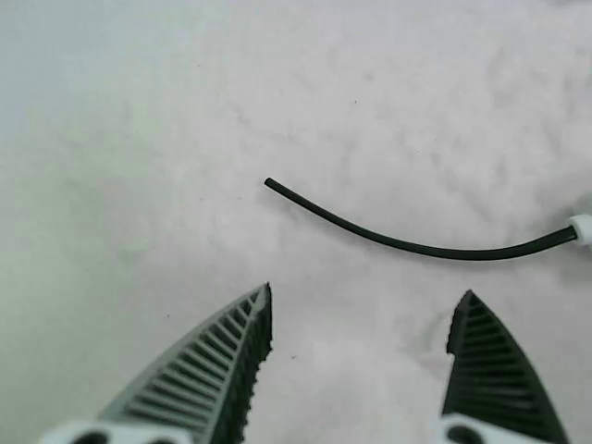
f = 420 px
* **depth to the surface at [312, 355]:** 16.9 centimetres
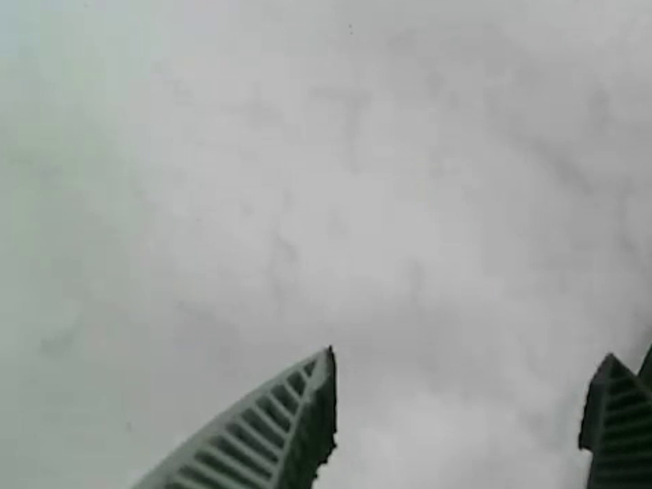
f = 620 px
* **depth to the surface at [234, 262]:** 17.9 centimetres
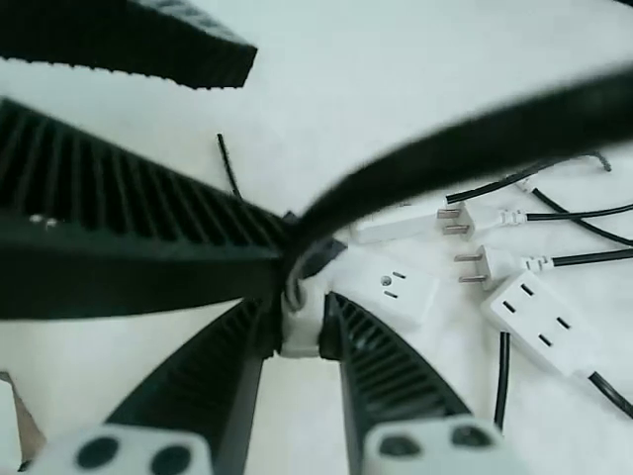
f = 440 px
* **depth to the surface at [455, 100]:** 32.8 centimetres
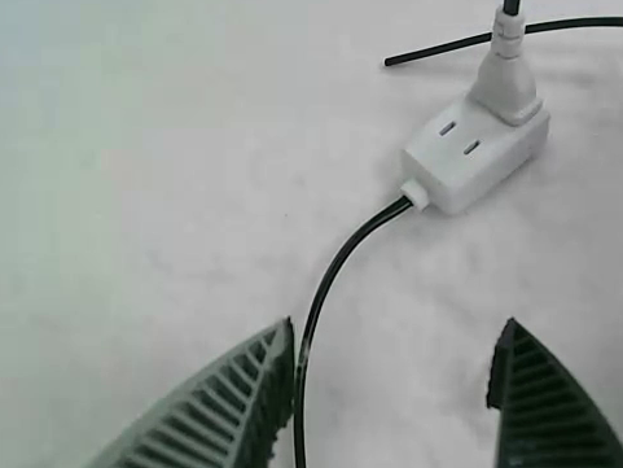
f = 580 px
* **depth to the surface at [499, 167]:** 20.0 centimetres
